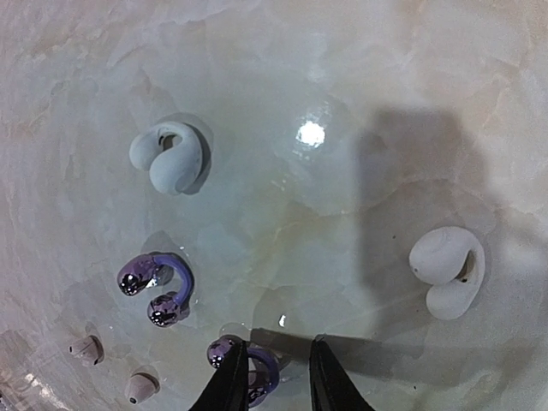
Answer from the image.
Q1. How far is the point at column 325, row 11 from me, looking through this camera?
A1. roughly 7.7 cm

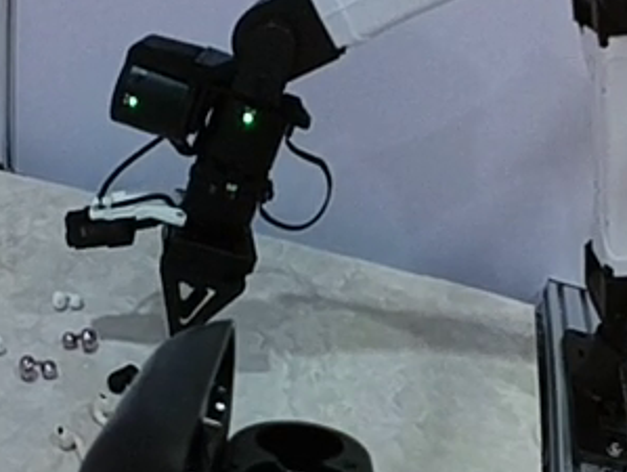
Q2. How far is the point at column 623, row 340 from me, looking through this camera?
A2. roughly 54.9 cm

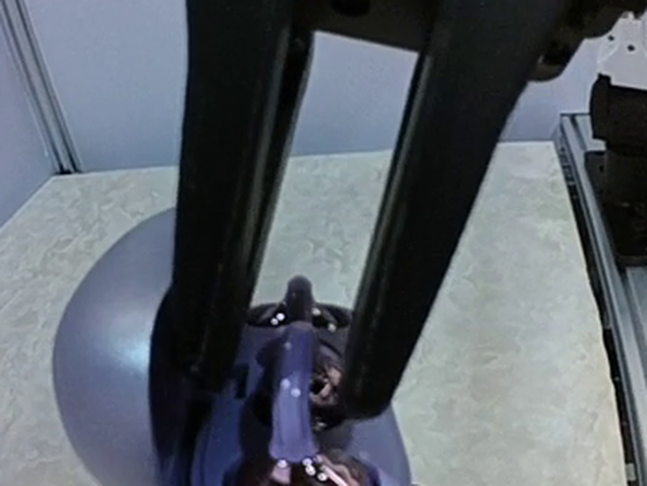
Q3. How far is the point at column 358, row 364 from me, looking through this camera?
A3. roughly 7.1 cm

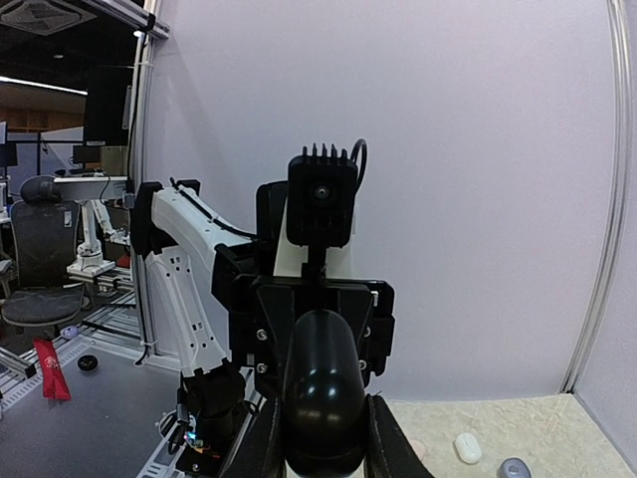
Q4. How far is the point at column 612, row 284 from me, looking through this camera?
A4. roughly 54.5 cm

